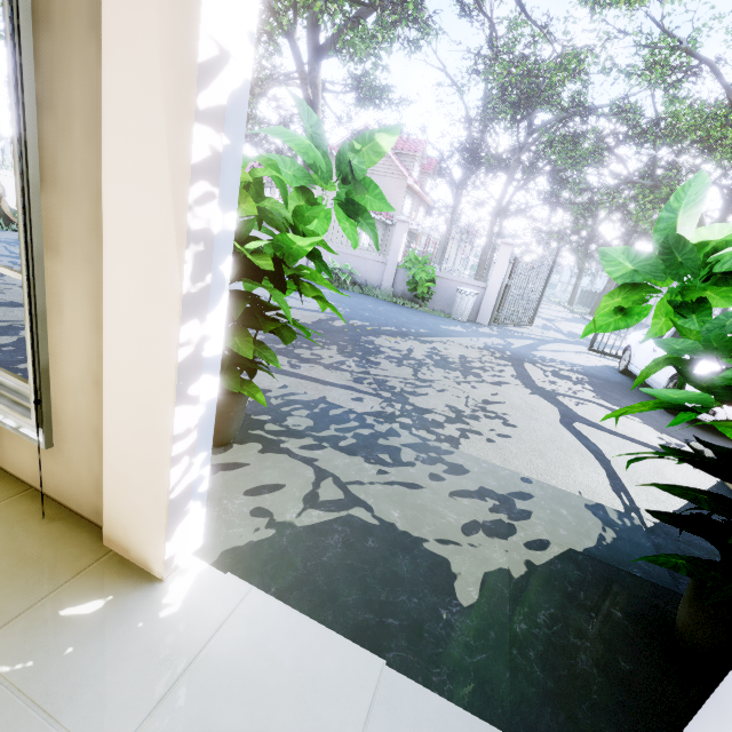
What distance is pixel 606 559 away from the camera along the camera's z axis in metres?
2.15

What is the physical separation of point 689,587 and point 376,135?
2571mm

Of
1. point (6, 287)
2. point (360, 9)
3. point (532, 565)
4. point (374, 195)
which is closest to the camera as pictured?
point (532, 565)

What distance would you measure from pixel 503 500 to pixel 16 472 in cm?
260

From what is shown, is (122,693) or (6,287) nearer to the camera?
(122,693)

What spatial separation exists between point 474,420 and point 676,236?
2.72 metres

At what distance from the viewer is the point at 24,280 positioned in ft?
3.80

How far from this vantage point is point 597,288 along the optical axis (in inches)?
2955

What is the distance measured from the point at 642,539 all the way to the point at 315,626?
92.5 inches

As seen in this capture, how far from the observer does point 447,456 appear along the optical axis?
2867 mm

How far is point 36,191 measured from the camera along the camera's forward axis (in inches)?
42.3

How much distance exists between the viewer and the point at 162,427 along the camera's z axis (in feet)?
3.51

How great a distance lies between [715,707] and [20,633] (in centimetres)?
178

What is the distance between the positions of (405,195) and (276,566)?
2986 cm

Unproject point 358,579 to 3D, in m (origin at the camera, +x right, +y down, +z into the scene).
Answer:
(-0.03, 0.82, 1.41)

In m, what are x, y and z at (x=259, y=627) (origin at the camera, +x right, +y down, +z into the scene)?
(-0.34, 0.83, 1.17)

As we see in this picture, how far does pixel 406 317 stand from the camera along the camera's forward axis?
9.54 meters

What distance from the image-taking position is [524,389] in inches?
224

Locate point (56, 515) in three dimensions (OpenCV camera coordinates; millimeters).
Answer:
(-1167, 563, 1381)

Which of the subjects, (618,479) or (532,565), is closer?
(532,565)

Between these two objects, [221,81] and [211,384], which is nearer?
[221,81]

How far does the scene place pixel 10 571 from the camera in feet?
3.80

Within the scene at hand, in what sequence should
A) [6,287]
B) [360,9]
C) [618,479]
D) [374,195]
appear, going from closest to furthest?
[374,195]
[618,479]
[6,287]
[360,9]
